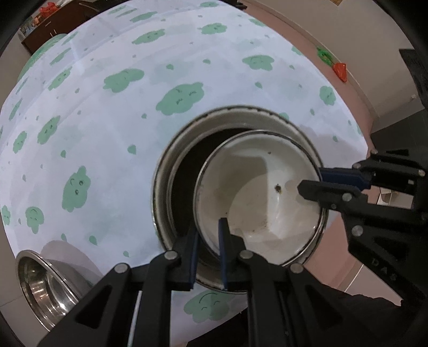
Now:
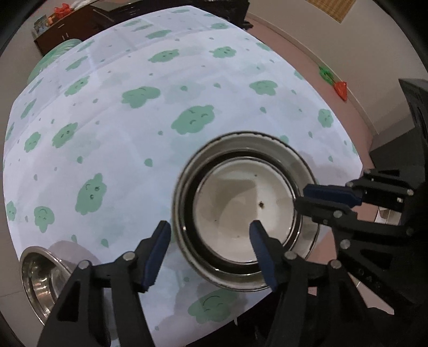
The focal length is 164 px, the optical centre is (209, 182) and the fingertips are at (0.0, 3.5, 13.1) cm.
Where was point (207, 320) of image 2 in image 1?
[205, 319]
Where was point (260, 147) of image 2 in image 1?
[257, 123]
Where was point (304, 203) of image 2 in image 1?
[310, 187]
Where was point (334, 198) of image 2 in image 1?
[342, 181]
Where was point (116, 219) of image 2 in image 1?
[103, 213]
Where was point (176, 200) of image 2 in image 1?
[156, 185]
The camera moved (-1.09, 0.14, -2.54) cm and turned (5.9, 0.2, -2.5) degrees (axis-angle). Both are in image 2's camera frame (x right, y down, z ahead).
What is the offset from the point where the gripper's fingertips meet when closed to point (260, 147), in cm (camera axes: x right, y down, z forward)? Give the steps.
In image 1: (257, 123)
Lens distortion: small
Corrected for the turn = (257, 123) rotated by (-5.9, -0.2, 2.5) degrees = (257, 144)
Disparity in x = 257 − 260 = -3 px, too small to triangulate
Depth by eye ≈ 16.8 cm
Right of the camera ≈ 5.5 cm
Down from the camera ≈ -3.8 cm
From the fingertips = (right, down, depth) − fingertips = (5.5, -3.8, 16.8) − (0.0, 3.5, 13.1) = (5.5, -7.3, 3.7) cm
Would closing now pinch that exact spot? no
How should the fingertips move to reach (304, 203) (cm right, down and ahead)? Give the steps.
In image 1: (310, 187)
Lens distortion: too large to triangulate
Depth by eye ≈ 12.4 cm
Right of the camera ≈ 8.3 cm
Down from the camera ≈ 1.8 cm
From the fingertips = (right, down, depth) − fingertips = (8.3, 1.8, 12.4) − (0.0, 3.5, 13.1) = (8.3, -1.7, -0.7) cm
Would closing now pinch that exact spot? no
